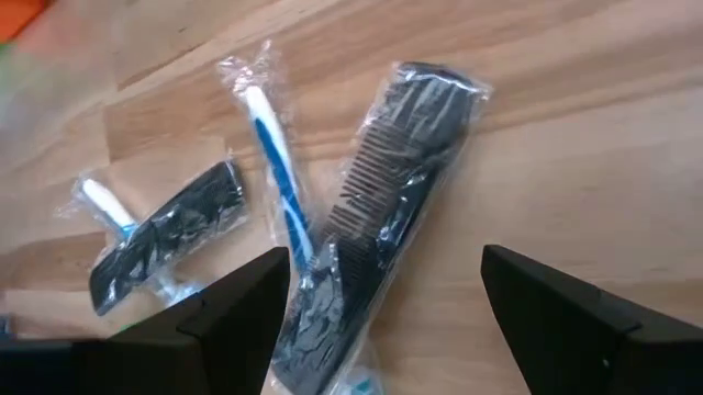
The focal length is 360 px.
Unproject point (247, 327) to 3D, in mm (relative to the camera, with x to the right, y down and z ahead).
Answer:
(-23, 27, 74)

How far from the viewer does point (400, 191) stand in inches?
4.93

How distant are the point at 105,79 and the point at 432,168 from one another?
0.249 metres

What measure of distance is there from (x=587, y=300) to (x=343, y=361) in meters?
0.093

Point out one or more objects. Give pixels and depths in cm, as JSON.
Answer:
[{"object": "bagged black comb", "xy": [379, 247], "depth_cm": 12.8}, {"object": "bagged toothbrush", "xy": [277, 165], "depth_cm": 15.7}]

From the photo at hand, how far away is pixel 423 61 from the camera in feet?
0.415

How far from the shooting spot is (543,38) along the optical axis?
107 mm

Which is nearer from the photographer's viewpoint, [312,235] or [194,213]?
[312,235]

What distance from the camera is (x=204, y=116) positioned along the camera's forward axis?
0.192 metres

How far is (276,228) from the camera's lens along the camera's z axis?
0.555ft

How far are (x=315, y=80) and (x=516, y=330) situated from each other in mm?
119

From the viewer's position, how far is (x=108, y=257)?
21.4 centimetres

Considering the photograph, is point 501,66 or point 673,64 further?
point 501,66

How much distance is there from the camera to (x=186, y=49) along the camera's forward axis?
0.196 meters

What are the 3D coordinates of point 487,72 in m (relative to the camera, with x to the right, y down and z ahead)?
(0.042, -0.041, 0.116)

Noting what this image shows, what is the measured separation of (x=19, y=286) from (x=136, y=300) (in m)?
0.245

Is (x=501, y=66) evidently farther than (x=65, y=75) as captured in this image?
No

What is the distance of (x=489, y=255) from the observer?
10.2cm
